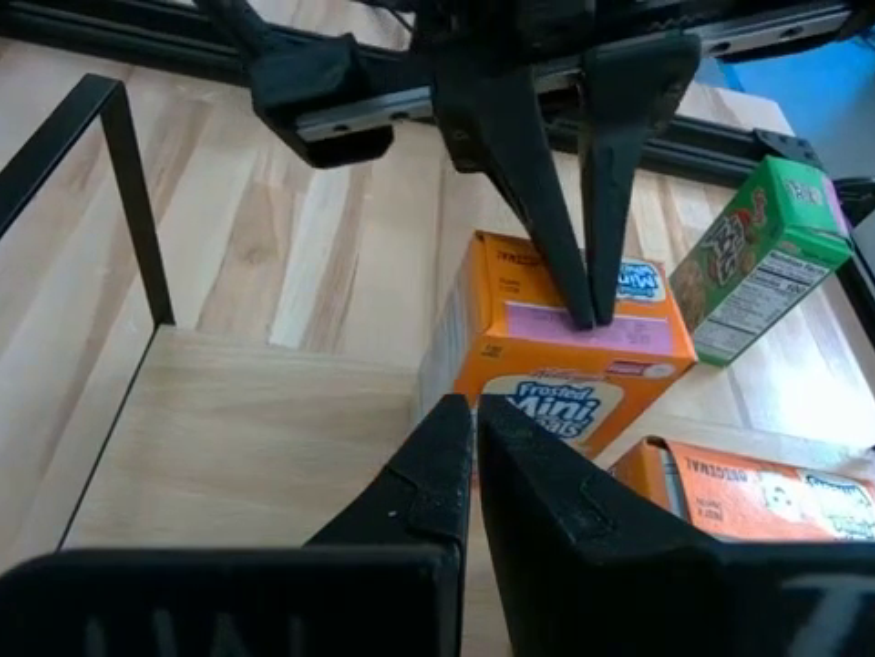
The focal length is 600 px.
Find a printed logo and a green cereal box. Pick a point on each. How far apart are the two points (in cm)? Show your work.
Printed logo: at (640, 281), depth ≈ 19.7 cm
Green cereal box: at (770, 249), depth ≈ 33.0 cm
Difference across the image ≈ 12.4 cm
Depth difference = 33.0 − 19.7 = 13.3 cm
Total distance = √(difference across the image² + depth difference²) = √(12.4² + 13.3²) = 18.2 cm
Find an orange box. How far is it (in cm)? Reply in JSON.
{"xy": [584, 380], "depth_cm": 19.1}
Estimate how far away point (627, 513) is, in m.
0.064
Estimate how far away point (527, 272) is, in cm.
19.0
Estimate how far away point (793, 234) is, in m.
0.320
